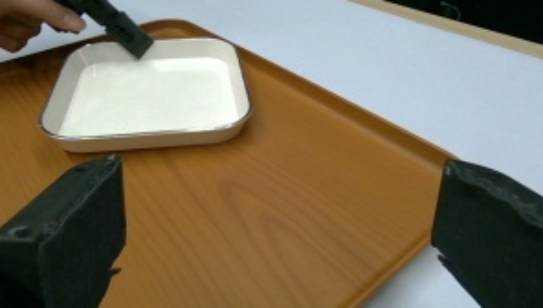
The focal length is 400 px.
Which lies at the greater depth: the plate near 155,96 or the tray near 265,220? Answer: plate
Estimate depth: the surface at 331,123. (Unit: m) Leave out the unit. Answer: 0.312
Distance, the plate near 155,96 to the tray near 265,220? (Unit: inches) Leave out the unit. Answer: 6.5
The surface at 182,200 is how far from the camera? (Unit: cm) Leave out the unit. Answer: 24.3
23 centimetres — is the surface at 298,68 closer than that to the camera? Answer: No.
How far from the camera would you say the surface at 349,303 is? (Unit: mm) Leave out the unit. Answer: 195
